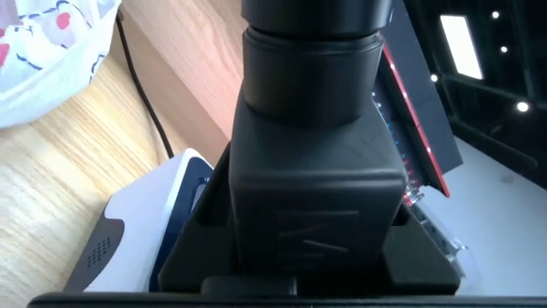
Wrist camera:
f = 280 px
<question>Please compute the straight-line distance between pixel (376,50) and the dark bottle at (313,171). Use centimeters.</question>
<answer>3.1</answer>
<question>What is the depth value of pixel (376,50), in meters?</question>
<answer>0.061</answer>
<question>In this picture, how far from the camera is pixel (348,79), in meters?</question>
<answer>0.061</answer>
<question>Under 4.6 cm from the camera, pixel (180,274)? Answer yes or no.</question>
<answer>No.</answer>
